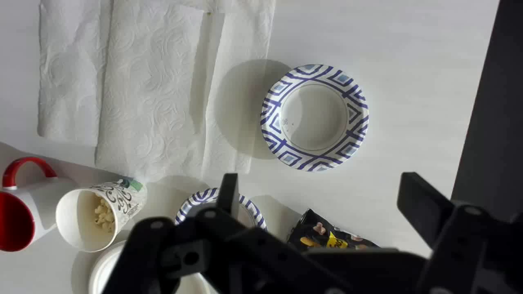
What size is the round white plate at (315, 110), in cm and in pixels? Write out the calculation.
Real size ≈ 14.8 cm
Edges: (272, 152), (356, 84)
Size in the image = √((356 - 272)² + (152 - 84)²) = 108 px
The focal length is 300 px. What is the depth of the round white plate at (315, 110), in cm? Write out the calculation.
Distance from the camera = focal length × real size / size in the image = 300 × 14.8 / 108 = 41.1 cm
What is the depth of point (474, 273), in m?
0.08
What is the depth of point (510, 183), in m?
0.47
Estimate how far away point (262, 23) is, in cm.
43.6
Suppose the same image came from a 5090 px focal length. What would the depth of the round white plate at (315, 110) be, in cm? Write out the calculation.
Distance from the camera = focal length × real size / size in the image = 5090 × 14.8 / 108 = 697.5 cm
